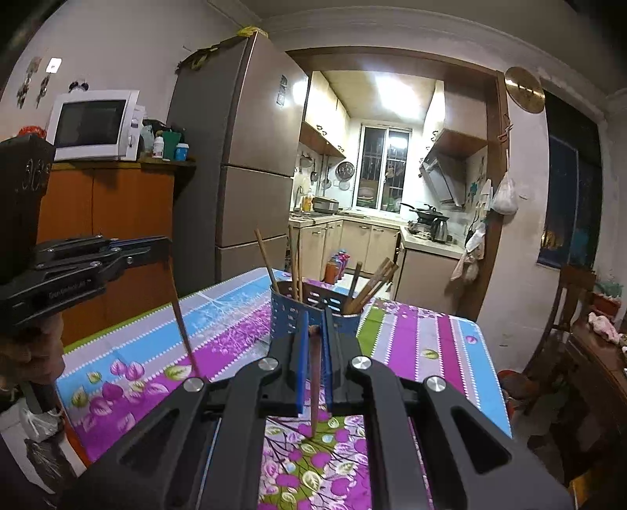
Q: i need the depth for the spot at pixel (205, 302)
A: around 57.4 cm
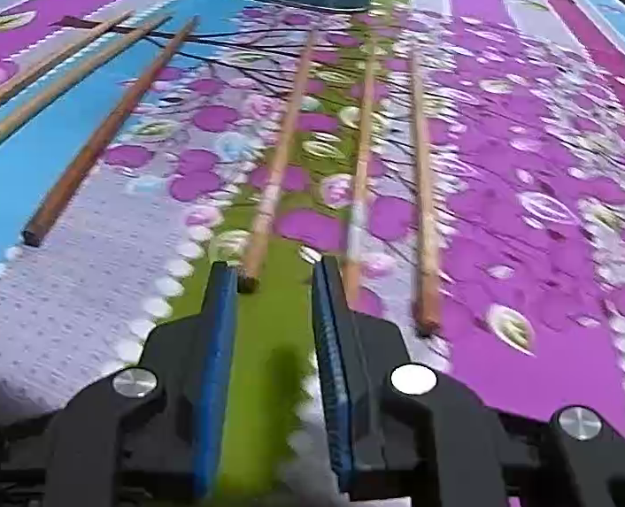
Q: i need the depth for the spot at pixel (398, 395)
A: around 7.4 cm
